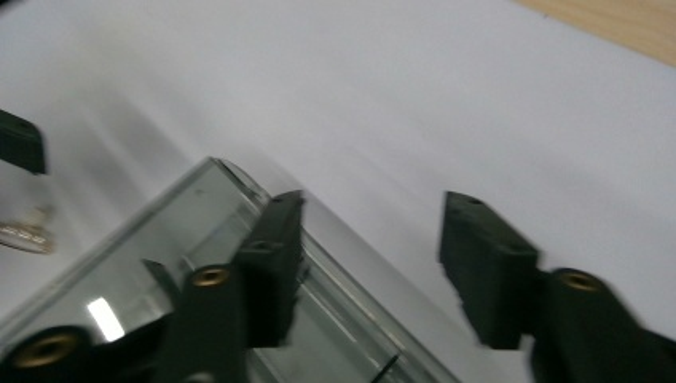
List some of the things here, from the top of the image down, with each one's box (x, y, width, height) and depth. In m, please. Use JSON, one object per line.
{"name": "clear glass container", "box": [0, 158, 458, 225], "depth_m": 0.169}
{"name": "small metal object", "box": [0, 207, 54, 47], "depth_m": 0.218}
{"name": "small metal object", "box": [193, 268, 37, 19], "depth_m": 0.087}
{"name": "small metal object", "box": [560, 273, 38, 19], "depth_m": 0.085}
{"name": "small metal object", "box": [13, 334, 65, 35], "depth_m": 0.067}

